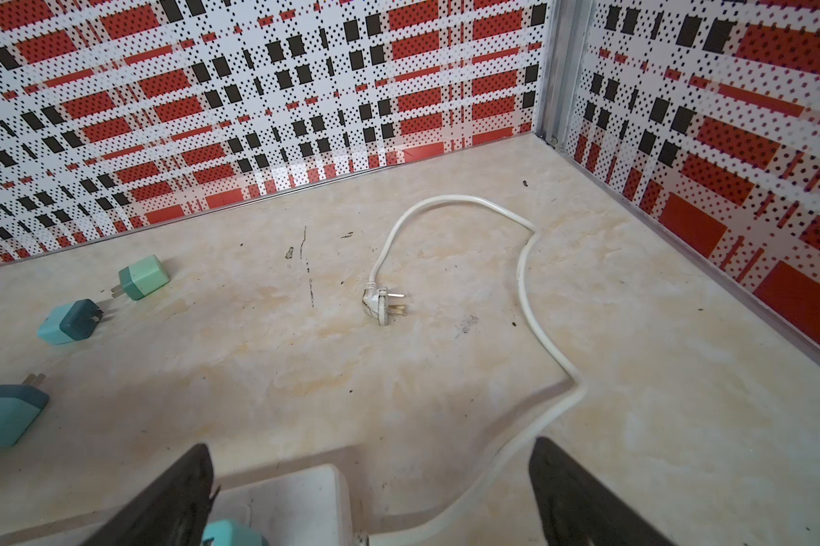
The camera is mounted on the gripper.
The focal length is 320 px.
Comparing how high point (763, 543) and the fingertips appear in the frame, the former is lower.
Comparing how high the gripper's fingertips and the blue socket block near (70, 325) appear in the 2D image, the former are lower.
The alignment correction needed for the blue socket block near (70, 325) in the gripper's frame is 13 inches left and 5 inches down.
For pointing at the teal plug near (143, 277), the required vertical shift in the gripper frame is down.
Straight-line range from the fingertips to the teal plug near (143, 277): 16 inches.
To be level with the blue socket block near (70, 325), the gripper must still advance 9 inches.
